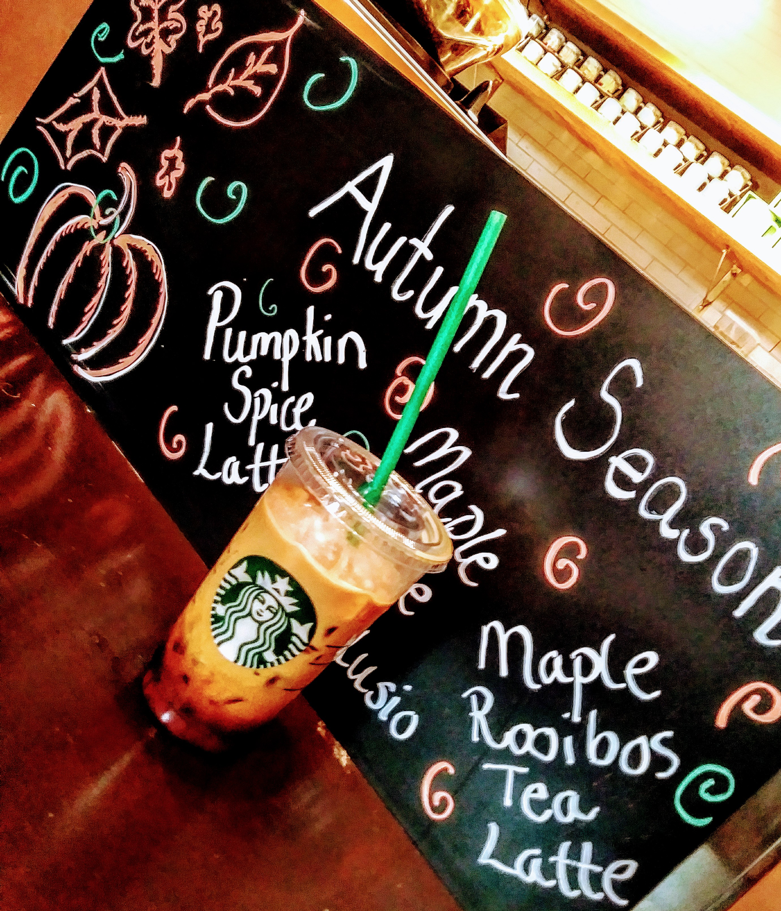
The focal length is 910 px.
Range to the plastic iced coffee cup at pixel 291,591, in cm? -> The camera sees the plastic iced coffee cup at pixel 291,591 at a depth of 40.0 cm.
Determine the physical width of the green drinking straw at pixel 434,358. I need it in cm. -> The real width of the green drinking straw at pixel 434,358 is roughly 0.6 cm.
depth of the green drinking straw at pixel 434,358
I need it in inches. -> Measured from the camera, the green drinking straw at pixel 434,358 is 15.3 in away.
